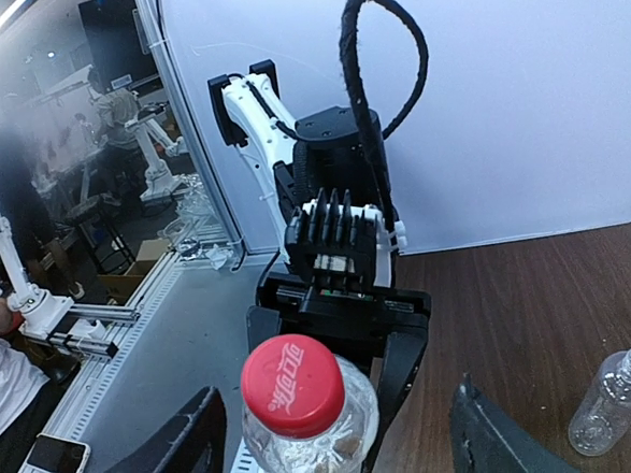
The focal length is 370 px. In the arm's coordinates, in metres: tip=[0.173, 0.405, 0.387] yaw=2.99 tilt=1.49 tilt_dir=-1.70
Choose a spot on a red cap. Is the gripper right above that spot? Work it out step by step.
Red cap: at (292, 385)
Going straight down, the gripper lands at: (337, 408)
Gap right in the image ≈ -0.011 m
Gap up in the image ≈ 0.003 m
Image right, in the arm's axes = (cos(yaw), sin(yaw)) = (cos(2.99), sin(2.99)) = (-0.989, 0.151)
Image up, in the arm's axes = (-sin(yaw), cos(yaw)) = (-0.151, -0.989)
Move = gap right * image right + gap up * image up = -0.011 * (-0.989, 0.151) + 0.003 * (-0.151, -0.989) = (0.010, -0.005) m
Goal = tip + move = (0.173, 0.405) + (0.010, -0.005) = (0.183, 0.400) m
Distance to move = sqrt(0.010^2 + (-0.005)^2) = 0.011 m
Lined up (within 0.02 m)? 0.011 < 0.02, so yes
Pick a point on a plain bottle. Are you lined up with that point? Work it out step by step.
Plain bottle: at (614, 400)
Going straight down, the gripper lands at: (337, 408)
Gap right in the image ≈ 0.218 m
Gap up in the image ≈ 0.075 m
Image right, in the arm's axes = (cos(yaw), sin(yaw)) = (cos(2.99), sin(2.99)) = (-0.989, 0.151)
Image up, in the arm's axes = (-sin(yaw), cos(yaw)) = (-0.151, -0.989)
Move = gap right * image right + gap up * image up = 0.218 * (-0.989, 0.151) + 0.075 * (-0.151, -0.989) = (-0.227, -0.041) m
Goal = tip + move = (0.173, 0.405) + (-0.227, -0.041) = (-0.054, 0.364) m
Distance to move = sqrt((-0.227)^2 + (-0.041)^2) = 0.231 m
Lined up (within 0.02 m)? 0.231 >= 0.02, so no
